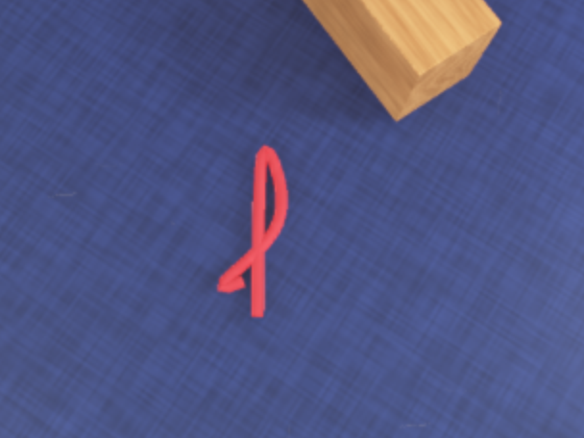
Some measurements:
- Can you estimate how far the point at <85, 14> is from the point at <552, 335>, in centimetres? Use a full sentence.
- The point at <552, 335> and the point at <85, 14> are 32.4 cm apart.
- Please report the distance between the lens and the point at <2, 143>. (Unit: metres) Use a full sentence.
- The point at <2, 143> has a depth from the camera of 0.416 m.
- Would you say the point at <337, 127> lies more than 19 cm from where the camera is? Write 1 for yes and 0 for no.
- 1
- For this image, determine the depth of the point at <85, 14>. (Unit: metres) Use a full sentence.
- Along the camera's viewing axis, the point at <85, 14> is 0.442 m out.
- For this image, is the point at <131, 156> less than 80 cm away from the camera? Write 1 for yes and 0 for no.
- 1
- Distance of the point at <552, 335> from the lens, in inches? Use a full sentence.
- From where the picture was taken, the point at <552, 335> is about 16.0 in away.
